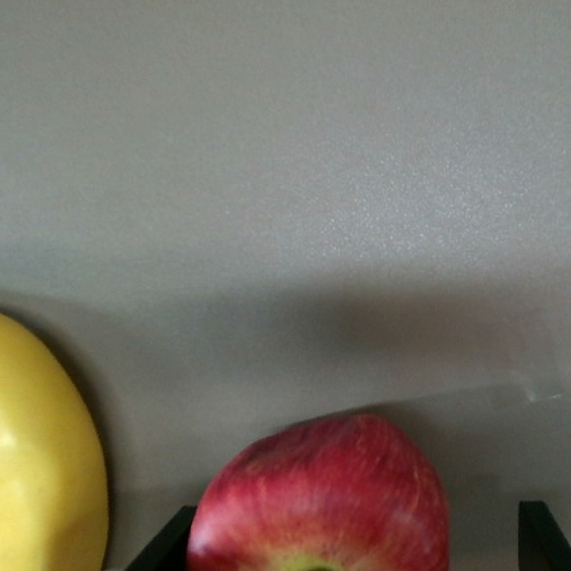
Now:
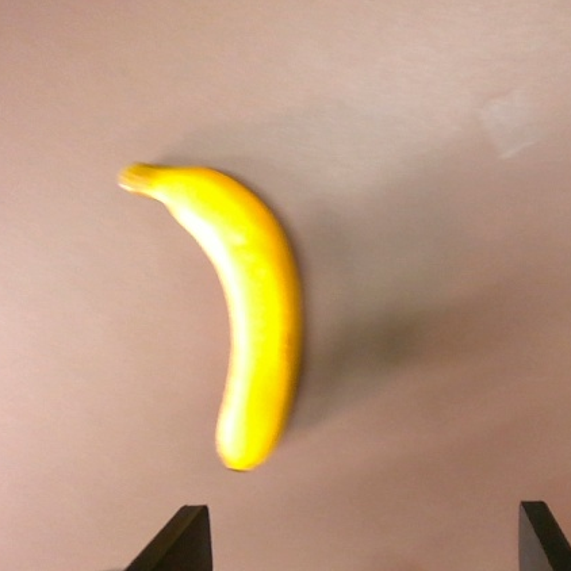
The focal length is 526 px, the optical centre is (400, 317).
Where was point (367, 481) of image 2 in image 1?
out of view
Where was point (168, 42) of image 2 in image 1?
out of view
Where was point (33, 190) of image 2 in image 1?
out of view
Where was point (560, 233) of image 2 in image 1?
hidden
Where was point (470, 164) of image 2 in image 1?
[436, 419]
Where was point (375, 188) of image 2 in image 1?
[273, 417]
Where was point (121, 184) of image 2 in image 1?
out of view
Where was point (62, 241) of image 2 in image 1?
out of view
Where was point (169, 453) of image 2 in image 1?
out of view
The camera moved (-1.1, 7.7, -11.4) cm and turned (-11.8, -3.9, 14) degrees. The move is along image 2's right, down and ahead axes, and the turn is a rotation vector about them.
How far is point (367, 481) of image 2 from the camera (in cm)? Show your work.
In image 1: out of view, so can't triangulate
Estimated depth: about 35.9 cm
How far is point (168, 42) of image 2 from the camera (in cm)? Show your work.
In image 1: out of view, so can't triangulate
Estimated depth: about 27.4 cm
